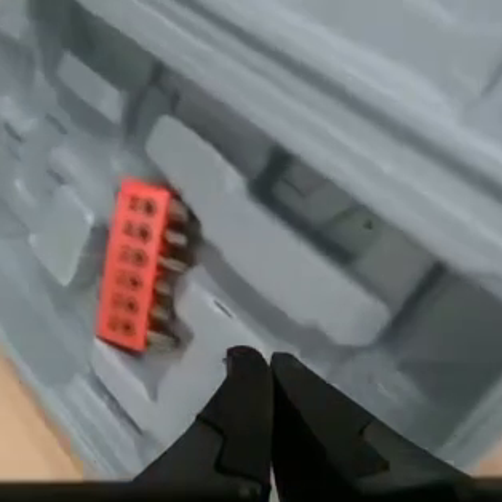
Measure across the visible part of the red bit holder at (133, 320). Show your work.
Real span ≈ 2.4 cm
Opposite edges: (106, 261), (176, 272)
Span in the image = sqrt((176 - 106)^2 + (272 - 261)^2) = 71 px
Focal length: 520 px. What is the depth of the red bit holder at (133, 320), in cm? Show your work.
Depth = focal length * real span / span in the image = 520 * 2.4 / 71 = 17.6 cm
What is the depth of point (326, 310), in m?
0.136
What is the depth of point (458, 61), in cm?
11.6
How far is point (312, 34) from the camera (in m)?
0.134
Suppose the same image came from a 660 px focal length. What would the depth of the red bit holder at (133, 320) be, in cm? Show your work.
Depth = focal length * real span / span in the image = 660 * 2.4 / 71 = 22.3 cm
